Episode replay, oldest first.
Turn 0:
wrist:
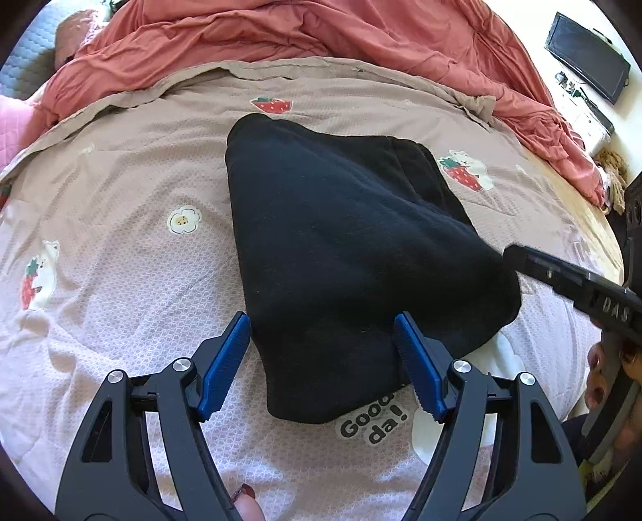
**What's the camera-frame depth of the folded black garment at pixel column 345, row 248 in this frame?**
about 131 mm

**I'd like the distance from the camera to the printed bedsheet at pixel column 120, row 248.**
about 173 mm

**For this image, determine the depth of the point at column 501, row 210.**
about 275 mm

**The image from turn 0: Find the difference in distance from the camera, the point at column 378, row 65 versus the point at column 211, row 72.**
about 97 mm

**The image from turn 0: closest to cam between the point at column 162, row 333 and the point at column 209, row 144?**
the point at column 162, row 333

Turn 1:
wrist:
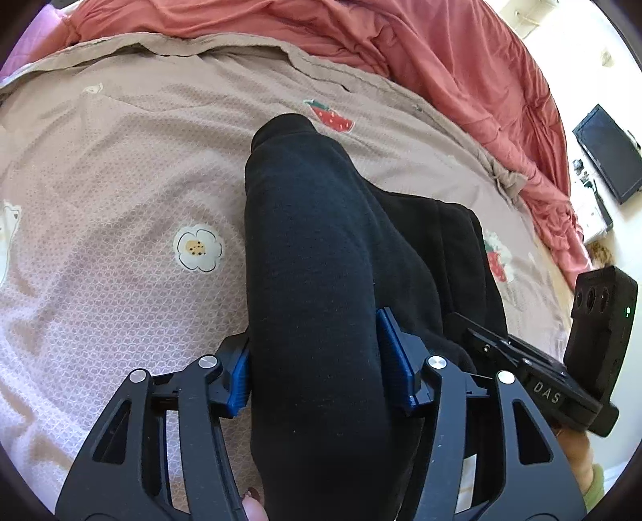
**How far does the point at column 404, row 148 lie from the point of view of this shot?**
about 311 mm

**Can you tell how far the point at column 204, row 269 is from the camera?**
about 138 mm

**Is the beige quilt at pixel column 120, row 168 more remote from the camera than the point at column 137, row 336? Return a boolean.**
true

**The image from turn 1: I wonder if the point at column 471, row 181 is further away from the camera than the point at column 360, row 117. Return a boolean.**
true

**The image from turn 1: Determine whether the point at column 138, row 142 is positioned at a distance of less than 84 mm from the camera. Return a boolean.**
false

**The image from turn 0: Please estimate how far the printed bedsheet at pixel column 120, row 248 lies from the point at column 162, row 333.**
about 98 mm

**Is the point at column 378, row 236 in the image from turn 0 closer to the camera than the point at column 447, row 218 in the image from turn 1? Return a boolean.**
true

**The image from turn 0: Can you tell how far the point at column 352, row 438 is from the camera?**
about 128 mm

